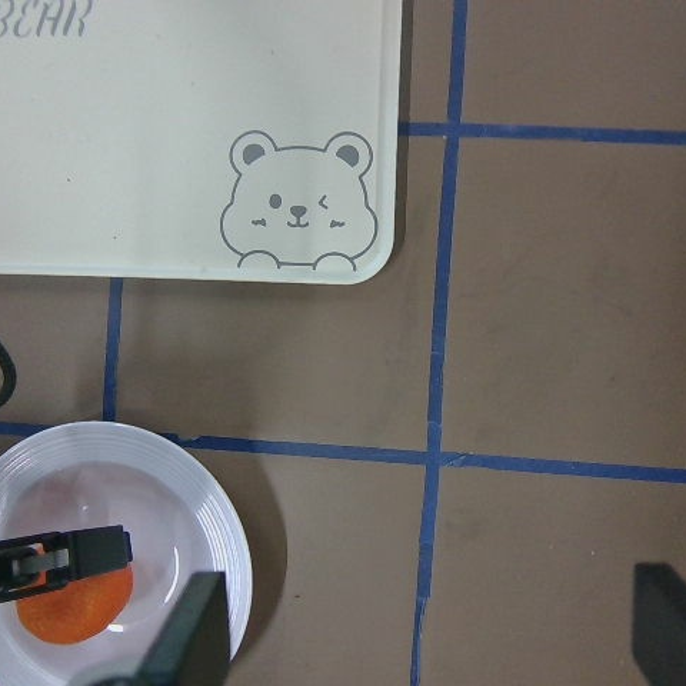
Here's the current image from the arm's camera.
Q1. Camera-to-orange range? Answer in cm.
A1. 43.0

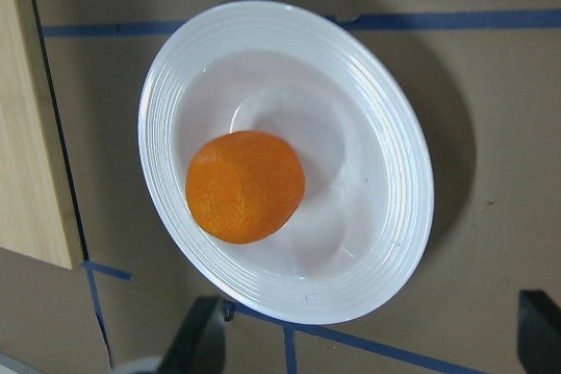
Q2. Camera-to-white round plate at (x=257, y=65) range? Answer in cm.
A2. 31.2

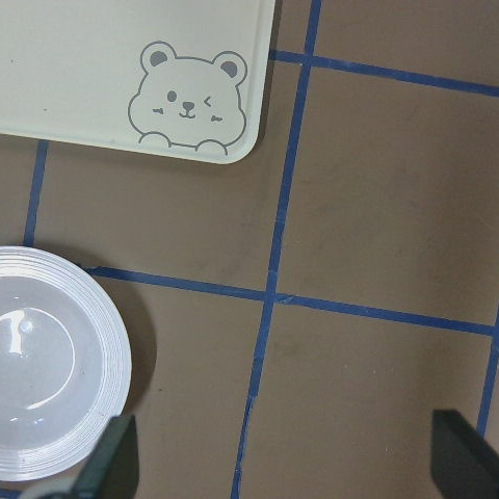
Q3. Camera-to-white round plate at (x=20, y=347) range? Answer in cm.
A3. 47.8

